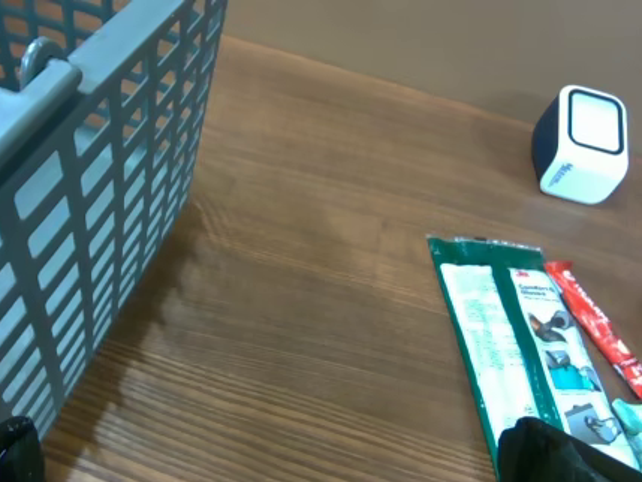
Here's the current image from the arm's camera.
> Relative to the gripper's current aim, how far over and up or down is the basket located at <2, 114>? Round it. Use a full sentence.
To center the basket located at <2, 114> on the tool axis, the gripper moves 8 centimetres to the left and 5 centimetres up.
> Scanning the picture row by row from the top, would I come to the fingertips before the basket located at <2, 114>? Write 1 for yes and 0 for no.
0.
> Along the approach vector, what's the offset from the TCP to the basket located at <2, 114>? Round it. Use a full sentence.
Depth-wise, along the approach, the basket located at <2, 114> lies in front of the fingers by 7 centimetres.
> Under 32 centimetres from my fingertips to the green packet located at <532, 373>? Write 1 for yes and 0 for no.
0
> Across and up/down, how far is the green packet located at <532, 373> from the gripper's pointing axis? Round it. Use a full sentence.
To center the green packet located at <532, 373> on the tool axis, the gripper moves 22 centimetres to the right and 20 centimetres down.
